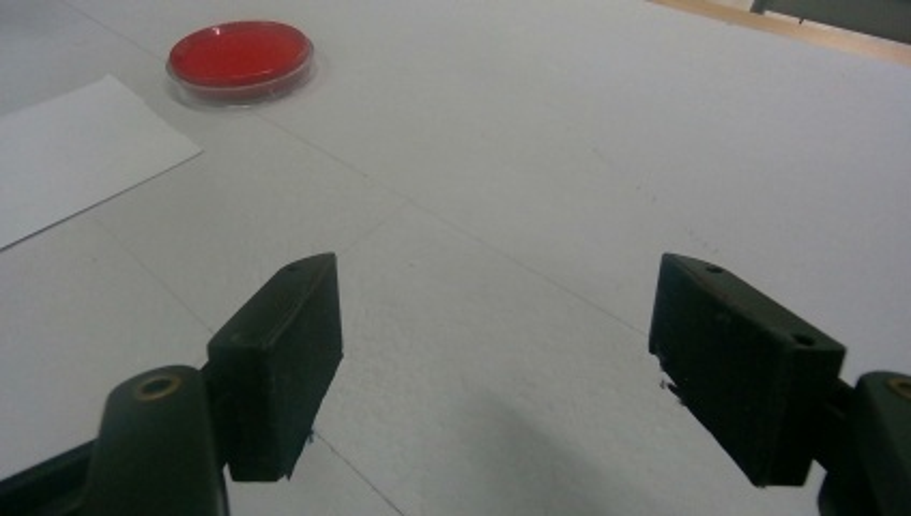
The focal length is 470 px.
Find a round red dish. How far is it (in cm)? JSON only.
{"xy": [235, 54], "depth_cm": 26.3}
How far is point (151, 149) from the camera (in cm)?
22.5
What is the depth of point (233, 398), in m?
0.07
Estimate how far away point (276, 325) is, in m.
0.07
